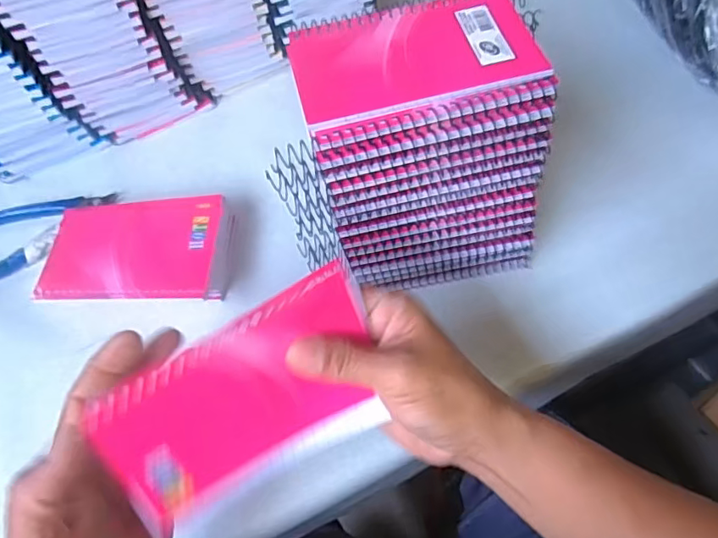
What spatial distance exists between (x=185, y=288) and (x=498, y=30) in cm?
26.3

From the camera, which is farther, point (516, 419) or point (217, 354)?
point (516, 419)

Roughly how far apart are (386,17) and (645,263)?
0.262 metres

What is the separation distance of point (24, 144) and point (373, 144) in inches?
14.69

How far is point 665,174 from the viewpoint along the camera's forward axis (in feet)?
1.476

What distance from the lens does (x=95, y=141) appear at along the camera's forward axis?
51.7 centimetres

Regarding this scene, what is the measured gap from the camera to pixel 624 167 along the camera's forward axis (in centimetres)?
45.3

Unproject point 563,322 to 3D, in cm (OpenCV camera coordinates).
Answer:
(14.4, 3.8, 38.7)

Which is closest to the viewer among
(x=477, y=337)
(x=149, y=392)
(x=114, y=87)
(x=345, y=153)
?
(x=149, y=392)

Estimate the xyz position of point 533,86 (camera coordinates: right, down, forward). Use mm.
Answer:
(90, -94, 281)

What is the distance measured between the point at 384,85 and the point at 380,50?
2.6 centimetres

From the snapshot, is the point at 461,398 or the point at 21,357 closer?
the point at 461,398

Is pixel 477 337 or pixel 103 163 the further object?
pixel 103 163

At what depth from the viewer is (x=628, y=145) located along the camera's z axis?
46.1cm

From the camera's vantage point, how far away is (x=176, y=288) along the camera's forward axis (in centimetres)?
38.7

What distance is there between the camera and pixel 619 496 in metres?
0.269

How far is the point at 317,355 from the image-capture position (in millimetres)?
263

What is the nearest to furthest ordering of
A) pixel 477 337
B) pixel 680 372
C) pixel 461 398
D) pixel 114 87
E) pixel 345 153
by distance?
1. pixel 461 398
2. pixel 345 153
3. pixel 477 337
4. pixel 114 87
5. pixel 680 372

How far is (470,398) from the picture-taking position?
262 millimetres

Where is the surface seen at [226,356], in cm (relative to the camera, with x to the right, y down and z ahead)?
(-5.9, 3.9, 24.3)

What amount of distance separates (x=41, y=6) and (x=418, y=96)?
0.307 m

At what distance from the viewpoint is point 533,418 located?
27.5cm

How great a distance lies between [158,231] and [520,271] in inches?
10.77
